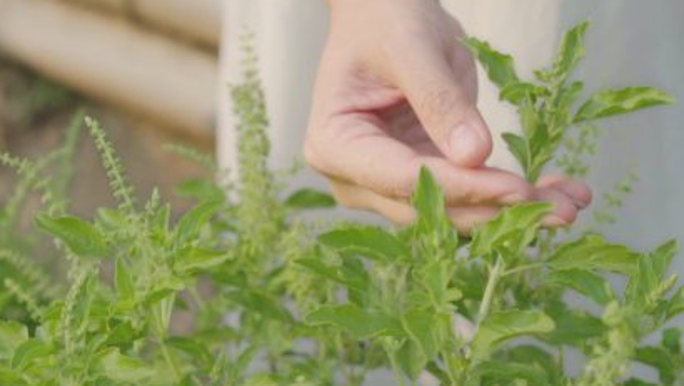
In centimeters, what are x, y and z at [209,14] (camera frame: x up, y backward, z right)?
(38, -363, -28)

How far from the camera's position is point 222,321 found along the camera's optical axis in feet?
6.24

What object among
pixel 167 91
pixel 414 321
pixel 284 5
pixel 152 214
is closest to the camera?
pixel 414 321

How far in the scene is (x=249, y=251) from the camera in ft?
4.64

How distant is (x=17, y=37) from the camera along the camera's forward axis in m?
4.08

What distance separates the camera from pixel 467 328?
2.07 m

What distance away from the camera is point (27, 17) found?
4.06 m

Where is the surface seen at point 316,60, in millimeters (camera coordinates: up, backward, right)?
(164, -2115, -32)

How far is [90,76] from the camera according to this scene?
398 centimetres

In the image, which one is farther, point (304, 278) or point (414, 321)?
point (304, 278)

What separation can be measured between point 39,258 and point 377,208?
52.6 inches

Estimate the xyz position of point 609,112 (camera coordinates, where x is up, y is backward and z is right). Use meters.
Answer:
(0.06, -1.18, 0.18)

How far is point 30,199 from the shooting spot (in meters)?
3.67

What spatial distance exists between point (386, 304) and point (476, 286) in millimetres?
90

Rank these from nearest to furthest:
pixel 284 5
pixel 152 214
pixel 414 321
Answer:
pixel 414 321, pixel 152 214, pixel 284 5

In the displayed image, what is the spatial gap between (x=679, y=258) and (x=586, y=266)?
0.99 meters

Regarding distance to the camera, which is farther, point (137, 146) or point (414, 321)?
point (137, 146)

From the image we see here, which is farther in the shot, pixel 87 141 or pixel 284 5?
pixel 87 141

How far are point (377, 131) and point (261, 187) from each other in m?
0.11

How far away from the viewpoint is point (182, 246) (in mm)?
1202

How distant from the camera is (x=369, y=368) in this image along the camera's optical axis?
1.40m

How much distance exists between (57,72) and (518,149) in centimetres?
302

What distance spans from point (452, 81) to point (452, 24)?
160mm
